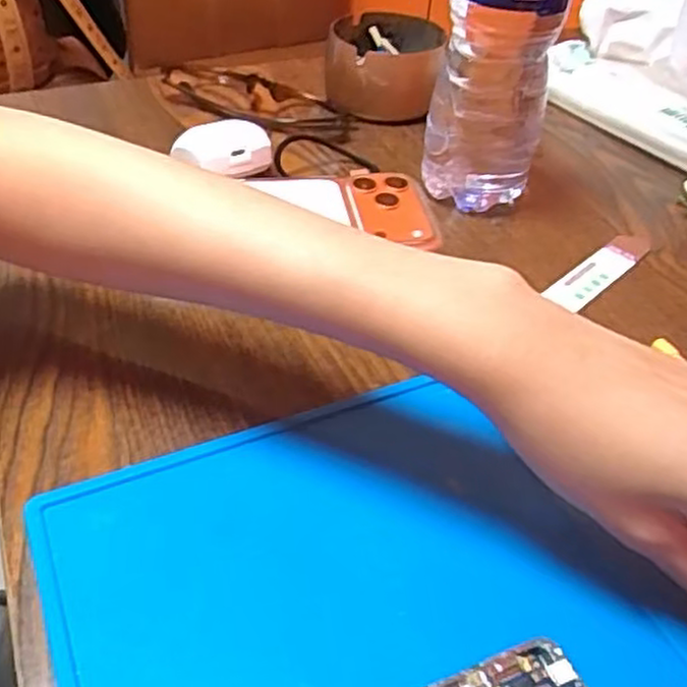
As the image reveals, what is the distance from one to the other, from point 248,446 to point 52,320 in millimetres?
128

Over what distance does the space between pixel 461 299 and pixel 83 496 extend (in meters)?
0.160

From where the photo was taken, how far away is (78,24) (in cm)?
112.9

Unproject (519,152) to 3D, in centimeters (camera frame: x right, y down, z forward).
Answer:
(10.3, -11.2, 44.5)

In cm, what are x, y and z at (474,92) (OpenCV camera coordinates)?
(7.2, -13.9, 41.7)

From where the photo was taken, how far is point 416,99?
536 mm

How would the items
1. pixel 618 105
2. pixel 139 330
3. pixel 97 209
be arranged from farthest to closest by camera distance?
pixel 618 105
pixel 139 330
pixel 97 209

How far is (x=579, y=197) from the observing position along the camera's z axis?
481 millimetres

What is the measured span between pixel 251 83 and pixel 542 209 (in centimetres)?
22.6

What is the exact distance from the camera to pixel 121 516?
285 mm

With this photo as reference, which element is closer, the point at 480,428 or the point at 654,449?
the point at 654,449

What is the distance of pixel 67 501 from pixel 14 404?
0.061 meters

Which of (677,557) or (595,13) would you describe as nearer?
(677,557)

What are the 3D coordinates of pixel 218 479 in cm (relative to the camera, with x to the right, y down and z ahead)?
(-4.9, 5.3, 29.9)

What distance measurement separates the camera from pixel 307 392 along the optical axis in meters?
0.337

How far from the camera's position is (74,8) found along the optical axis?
110.2 centimetres

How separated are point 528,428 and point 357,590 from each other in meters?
0.084

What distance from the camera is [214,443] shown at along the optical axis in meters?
0.313

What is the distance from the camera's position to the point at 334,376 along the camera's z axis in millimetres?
347

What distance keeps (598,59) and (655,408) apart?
1.408 feet

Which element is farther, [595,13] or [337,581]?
[595,13]

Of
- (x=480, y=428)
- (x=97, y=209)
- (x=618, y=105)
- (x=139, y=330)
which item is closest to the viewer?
(x=97, y=209)

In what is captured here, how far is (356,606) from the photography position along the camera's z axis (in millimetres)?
267
